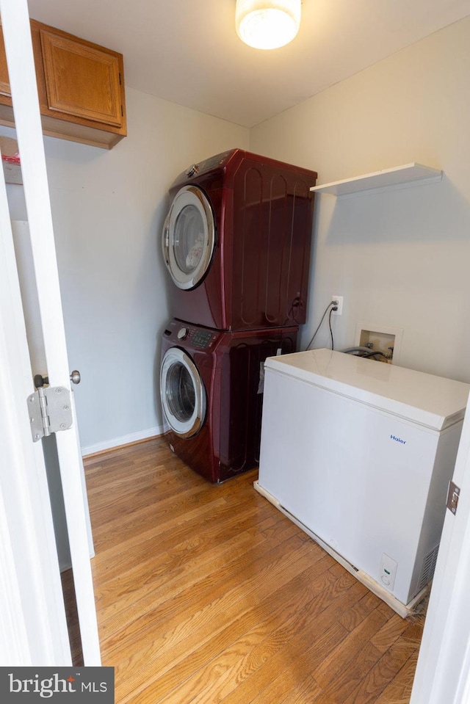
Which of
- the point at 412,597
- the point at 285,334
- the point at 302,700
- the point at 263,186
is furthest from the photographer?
the point at 285,334

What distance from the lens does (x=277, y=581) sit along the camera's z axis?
1.37 meters

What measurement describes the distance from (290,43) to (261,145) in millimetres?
896

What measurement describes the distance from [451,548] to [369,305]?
57.9 inches

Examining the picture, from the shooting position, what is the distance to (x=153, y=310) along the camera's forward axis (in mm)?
2342

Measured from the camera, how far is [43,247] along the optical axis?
0.59 meters

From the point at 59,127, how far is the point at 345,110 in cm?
152

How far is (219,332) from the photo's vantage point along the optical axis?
1.81 m

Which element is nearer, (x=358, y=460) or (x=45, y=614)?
(x=45, y=614)

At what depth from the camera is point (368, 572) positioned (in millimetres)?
1347

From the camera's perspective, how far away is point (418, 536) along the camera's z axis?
1153 mm

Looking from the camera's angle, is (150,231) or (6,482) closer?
(6,482)

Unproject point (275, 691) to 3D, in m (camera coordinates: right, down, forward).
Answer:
(0.12, 1.04, 1.01)

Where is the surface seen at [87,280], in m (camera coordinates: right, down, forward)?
(-0.92, -0.44, 2.04)

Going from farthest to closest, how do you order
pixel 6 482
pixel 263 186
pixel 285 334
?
1. pixel 285 334
2. pixel 263 186
3. pixel 6 482

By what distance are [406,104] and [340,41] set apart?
1.37 feet

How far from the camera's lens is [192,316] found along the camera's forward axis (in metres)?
1.98

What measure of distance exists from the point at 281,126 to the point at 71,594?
2.81 m

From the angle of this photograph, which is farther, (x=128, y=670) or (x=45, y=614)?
(x=128, y=670)

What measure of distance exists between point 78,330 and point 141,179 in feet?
3.43

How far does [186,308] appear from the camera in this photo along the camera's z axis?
201 centimetres

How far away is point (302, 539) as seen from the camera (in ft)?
5.18

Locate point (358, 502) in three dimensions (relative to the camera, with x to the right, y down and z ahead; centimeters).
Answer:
(50, 61, 133)
